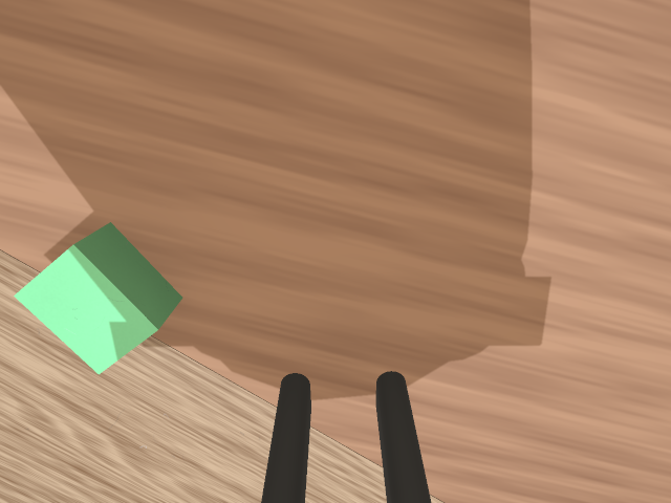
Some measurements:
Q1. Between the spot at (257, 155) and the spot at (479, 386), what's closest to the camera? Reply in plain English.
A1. Of the spot at (257, 155) and the spot at (479, 386), the one in front from the camera's view is the spot at (257, 155).

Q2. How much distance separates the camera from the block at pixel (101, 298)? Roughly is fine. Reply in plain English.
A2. The block at pixel (101, 298) lies at roughly 123 mm from the camera.

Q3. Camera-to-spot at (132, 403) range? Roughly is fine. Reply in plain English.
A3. In camera coordinates, the spot at (132, 403) has a depth of 158 mm.

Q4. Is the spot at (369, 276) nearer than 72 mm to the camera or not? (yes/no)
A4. No.

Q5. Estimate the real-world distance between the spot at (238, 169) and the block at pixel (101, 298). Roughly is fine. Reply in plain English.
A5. Going straight from the spot at (238, 169) to the block at pixel (101, 298) covers 49 mm.

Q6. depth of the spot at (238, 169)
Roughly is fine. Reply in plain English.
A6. The range from the camera to the spot at (238, 169) is 130 mm.

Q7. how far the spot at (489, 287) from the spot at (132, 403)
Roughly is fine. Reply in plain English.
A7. The spot at (132, 403) lies at a distance from the spot at (489, 287) of about 120 mm.

